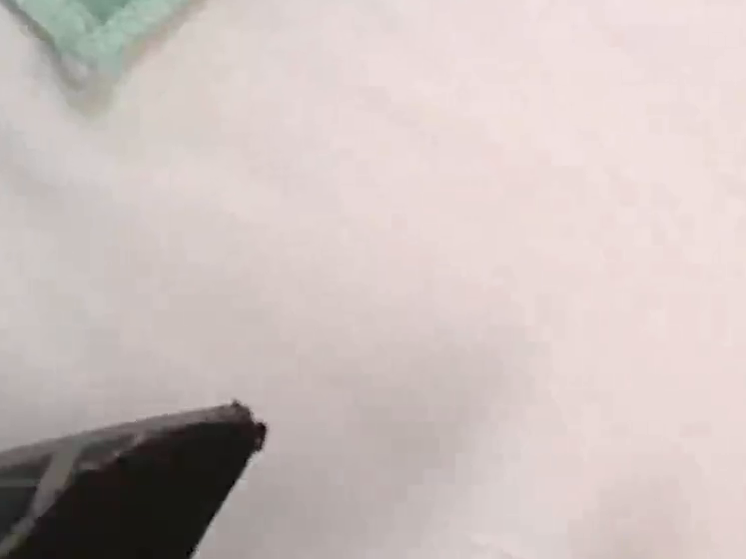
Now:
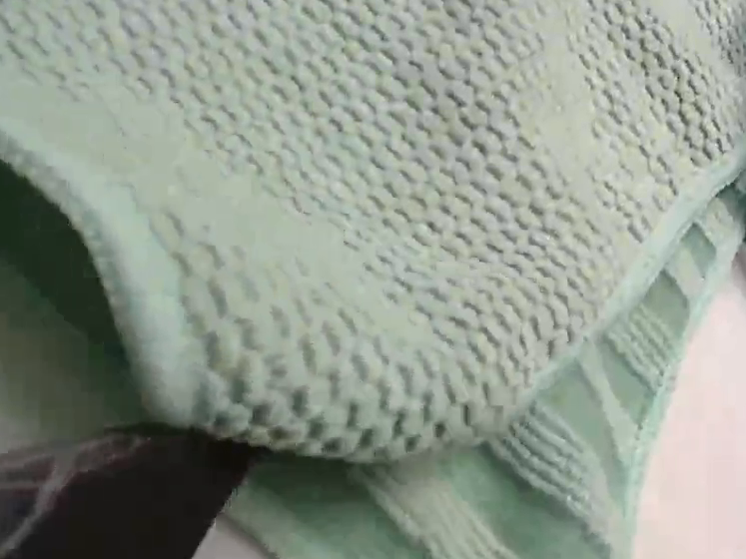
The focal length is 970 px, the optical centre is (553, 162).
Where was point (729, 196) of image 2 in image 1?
out of view
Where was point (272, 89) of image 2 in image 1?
out of view
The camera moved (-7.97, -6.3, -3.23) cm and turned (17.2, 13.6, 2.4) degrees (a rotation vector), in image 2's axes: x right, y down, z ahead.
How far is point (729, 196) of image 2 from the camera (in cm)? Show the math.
Same point in image 1: out of view, so can't triangulate
Depth ≈ 21.9 cm
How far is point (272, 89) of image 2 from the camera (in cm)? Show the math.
Same point in image 1: out of view, so can't triangulate
Depth ≈ 14.6 cm
